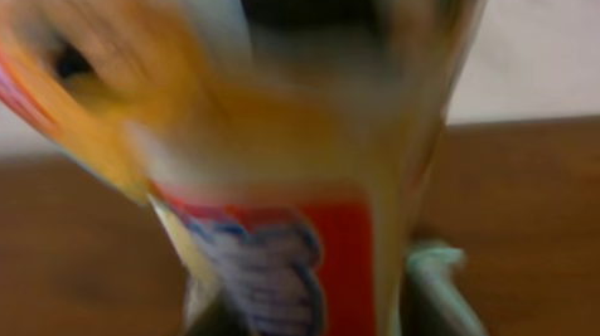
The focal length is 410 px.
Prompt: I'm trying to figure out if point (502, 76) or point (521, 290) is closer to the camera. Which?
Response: point (521, 290)

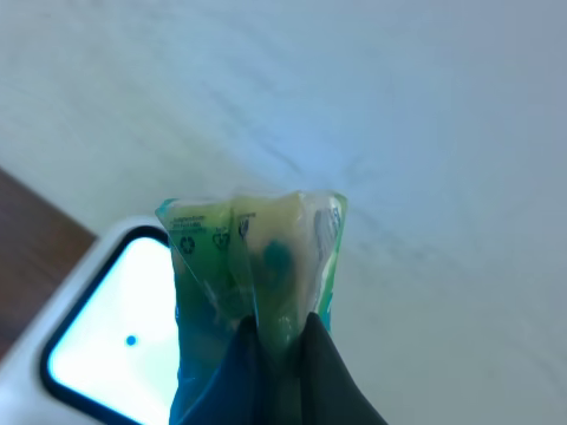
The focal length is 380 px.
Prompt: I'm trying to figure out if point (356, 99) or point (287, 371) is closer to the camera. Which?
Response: point (287, 371)

